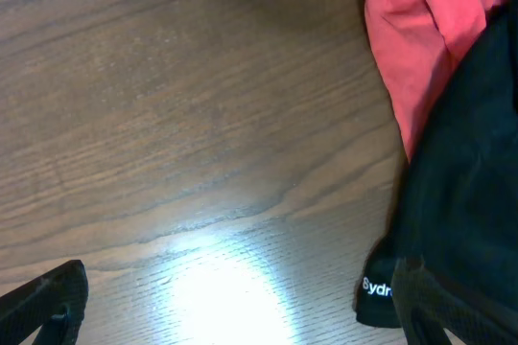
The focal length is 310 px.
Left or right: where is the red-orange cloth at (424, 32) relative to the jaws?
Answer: right
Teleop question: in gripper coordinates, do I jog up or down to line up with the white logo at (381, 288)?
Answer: down
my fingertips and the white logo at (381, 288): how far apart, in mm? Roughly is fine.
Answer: 204 millimetres
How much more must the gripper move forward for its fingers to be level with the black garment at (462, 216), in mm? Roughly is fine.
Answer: 127 millimetres
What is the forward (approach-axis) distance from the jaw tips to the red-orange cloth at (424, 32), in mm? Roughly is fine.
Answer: 173 millimetres
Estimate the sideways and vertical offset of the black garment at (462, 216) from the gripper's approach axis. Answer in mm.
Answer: right: 169 millimetres, down: 56 millimetres
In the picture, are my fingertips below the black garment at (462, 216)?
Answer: yes
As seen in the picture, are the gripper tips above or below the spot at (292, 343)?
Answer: above
